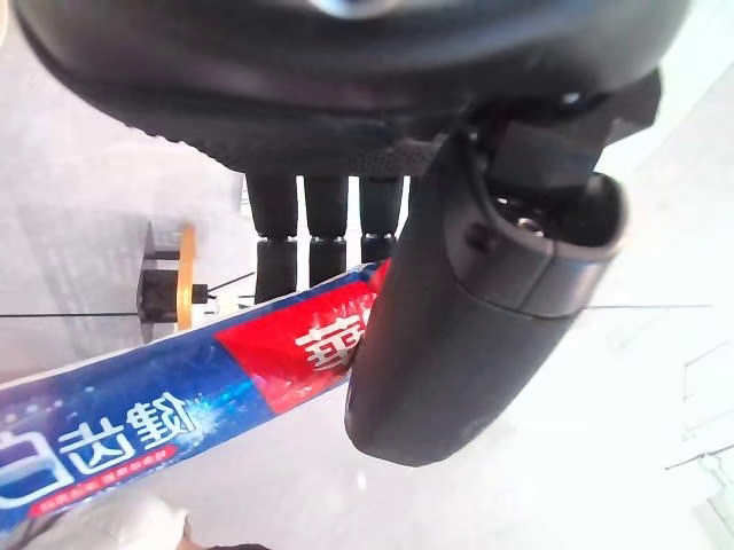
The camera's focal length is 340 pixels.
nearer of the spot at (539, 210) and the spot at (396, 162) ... The spot at (539, 210).
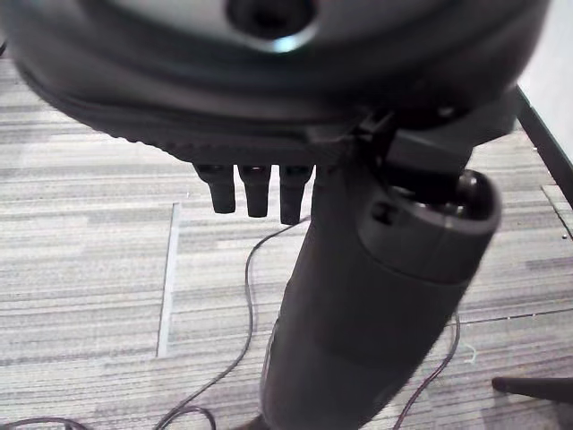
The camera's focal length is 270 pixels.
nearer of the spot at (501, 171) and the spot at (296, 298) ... The spot at (296, 298).
